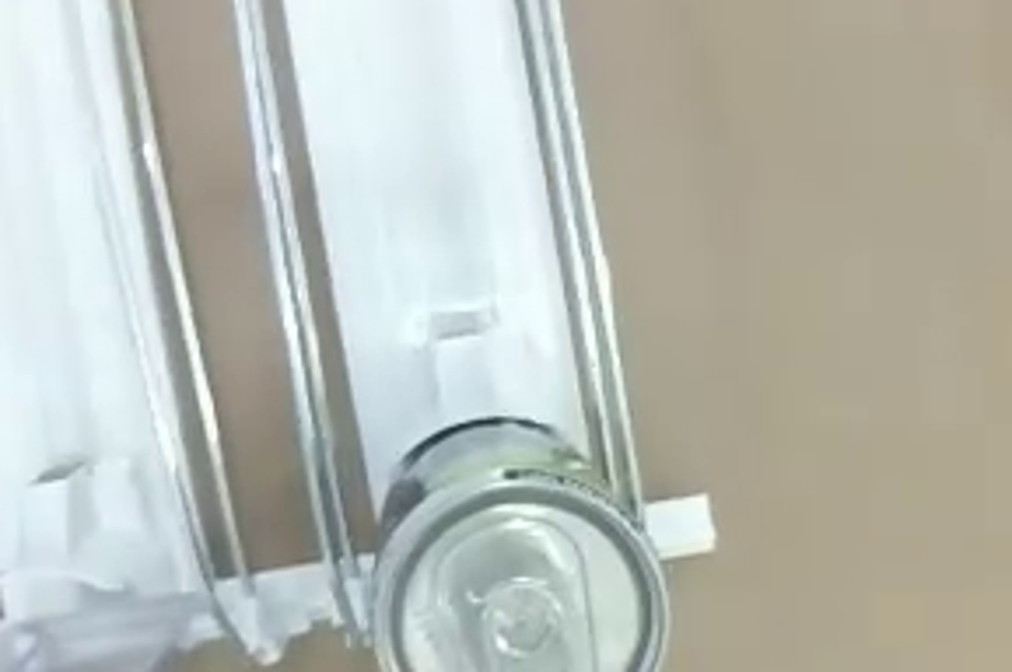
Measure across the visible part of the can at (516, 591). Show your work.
True size ≈ 5.3 cm
Opposite edges: (376, 591), (663, 591)
Apparent size = 663 - 376 = 287 px
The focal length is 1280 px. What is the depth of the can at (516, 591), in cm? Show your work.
Depth = focal length · true size / apparent size = 1280 · 5.3 / 287 = 23.6 cm
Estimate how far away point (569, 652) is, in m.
0.235
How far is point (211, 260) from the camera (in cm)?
36.0
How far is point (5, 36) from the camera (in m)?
0.341
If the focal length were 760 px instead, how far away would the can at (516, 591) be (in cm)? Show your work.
Depth = focal length · true size / apparent size = 760 · 5.3 / 287 = 14.0 cm
